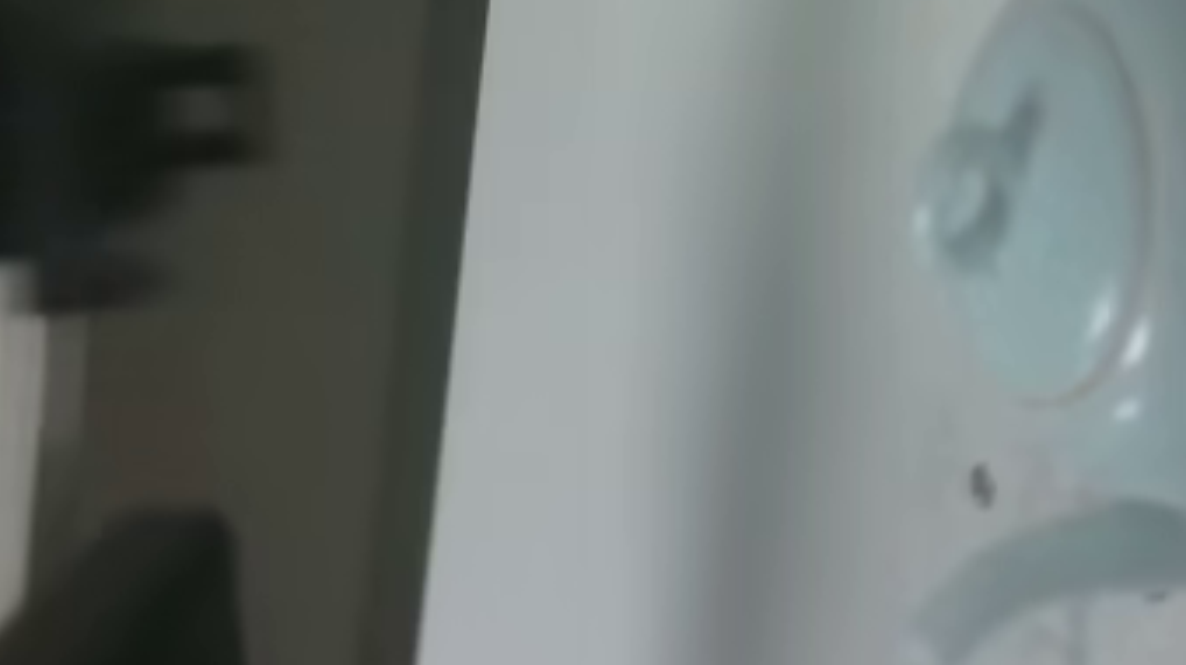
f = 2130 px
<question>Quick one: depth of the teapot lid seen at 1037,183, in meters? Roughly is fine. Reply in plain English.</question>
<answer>The teapot lid seen at 1037,183 appears at a camera distance of 0.23 m.</answer>
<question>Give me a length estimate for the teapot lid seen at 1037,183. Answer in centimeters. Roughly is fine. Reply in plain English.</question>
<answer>The length of the teapot lid seen at 1037,183 is about 4 cm.</answer>
